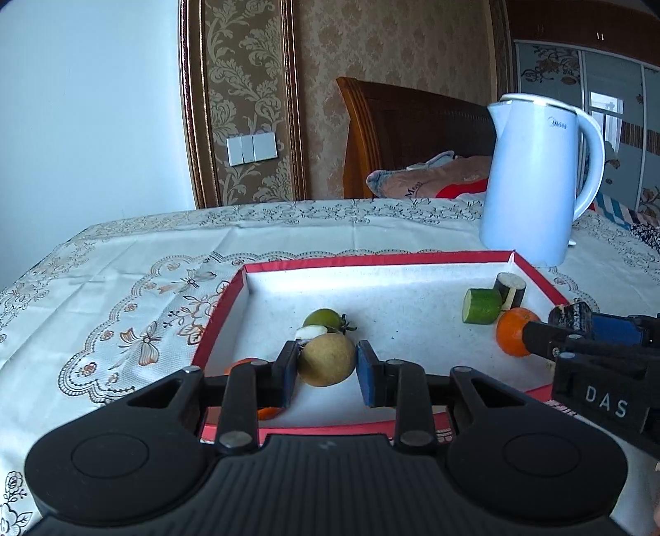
Q1. How much is the distance from the red-rimmed tray @ column 371, row 262 to the white electric kettle @ column 536, row 177? Answer in a sentence.
A1. distance from the red-rimmed tray @ column 371, row 262 to the white electric kettle @ column 536, row 177 is roughly 261 mm

Q2. In this image, which is closer: the white electric kettle @ column 536, row 177 or the round tan fruit @ column 326, row 360? Answer in a sentence.
A2. Weighing the white electric kettle @ column 536, row 177 against the round tan fruit @ column 326, row 360 for camera distance, the nearer is the round tan fruit.

Q3. Find the depth of pixel column 387, row 19. Answer in a sentence.
A3. From the viewpoint of this photo, pixel column 387, row 19 is 1139 mm away.

Q4. Of the two, pixel column 163, row 144 and the red-rimmed tray @ column 371, row 262, which one is farther back? Answer in a sentence.
A4. Seen from the camera, of pixel column 163, row 144 and the red-rimmed tray @ column 371, row 262 the further one is pixel column 163, row 144.

Q5. Give me the range from the camera to pixel column 494, row 41. Answer in a sentence.
A5. The distance from the camera to pixel column 494, row 41 is 1844 mm.

